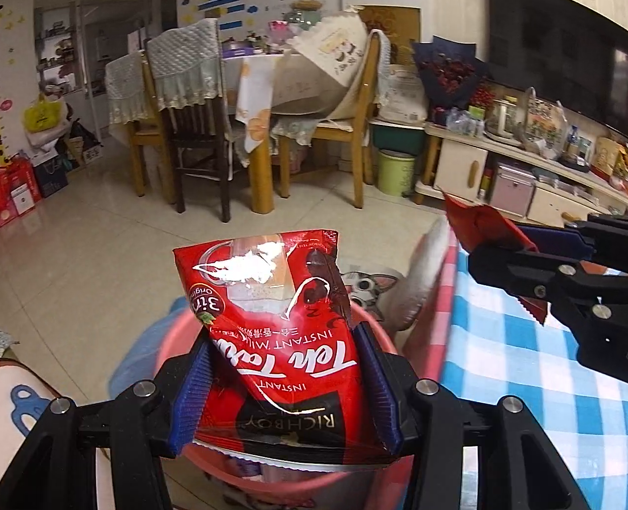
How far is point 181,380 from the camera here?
0.077 m

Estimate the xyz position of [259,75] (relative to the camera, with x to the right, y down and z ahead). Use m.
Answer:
(-0.216, -0.758, 1.103)

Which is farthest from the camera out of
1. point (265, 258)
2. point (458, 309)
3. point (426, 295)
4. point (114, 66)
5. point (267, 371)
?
point (114, 66)

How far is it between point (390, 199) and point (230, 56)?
3.695 ft

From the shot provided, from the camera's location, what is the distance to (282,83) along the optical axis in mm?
1235

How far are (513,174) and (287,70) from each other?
1.192 meters

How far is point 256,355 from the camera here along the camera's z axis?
98 millimetres

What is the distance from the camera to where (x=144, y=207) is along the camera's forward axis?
160.1 centimetres

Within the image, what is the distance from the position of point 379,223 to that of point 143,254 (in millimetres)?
1127

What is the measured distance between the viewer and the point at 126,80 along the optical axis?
3.833 feet

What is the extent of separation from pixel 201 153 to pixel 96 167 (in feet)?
5.926

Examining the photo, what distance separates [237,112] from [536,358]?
1225mm

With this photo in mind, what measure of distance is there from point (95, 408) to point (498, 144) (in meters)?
1.668

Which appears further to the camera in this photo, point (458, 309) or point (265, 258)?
point (458, 309)

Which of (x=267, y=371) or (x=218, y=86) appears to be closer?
(x=267, y=371)

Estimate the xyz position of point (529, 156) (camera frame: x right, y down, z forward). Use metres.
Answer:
(1.106, -0.493, 1.194)

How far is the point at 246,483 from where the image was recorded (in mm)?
158

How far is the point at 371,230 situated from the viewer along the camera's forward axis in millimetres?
1408

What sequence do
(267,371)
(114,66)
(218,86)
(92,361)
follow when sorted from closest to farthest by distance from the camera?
(267,371), (92,361), (218,86), (114,66)

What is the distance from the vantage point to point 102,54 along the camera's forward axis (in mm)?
3192

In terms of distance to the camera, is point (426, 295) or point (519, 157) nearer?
point (426, 295)

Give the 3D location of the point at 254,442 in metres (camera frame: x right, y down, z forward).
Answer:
(-0.019, 0.065, 0.088)

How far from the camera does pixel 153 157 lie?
1712mm
